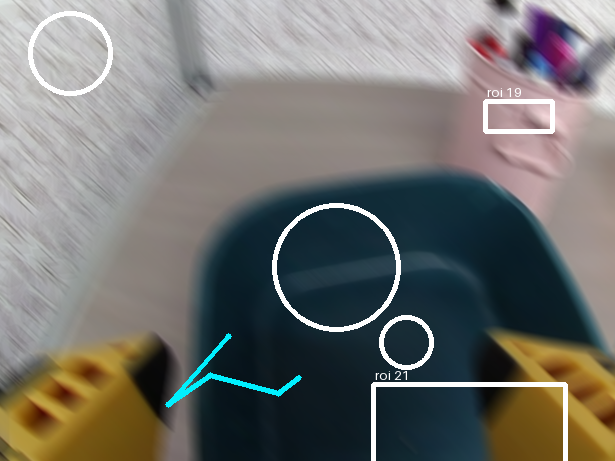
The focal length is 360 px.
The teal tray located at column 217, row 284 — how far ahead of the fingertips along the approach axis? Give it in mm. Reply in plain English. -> Looks like 60 mm.
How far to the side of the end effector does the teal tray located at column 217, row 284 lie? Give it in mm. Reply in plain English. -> 45 mm to the left or so.
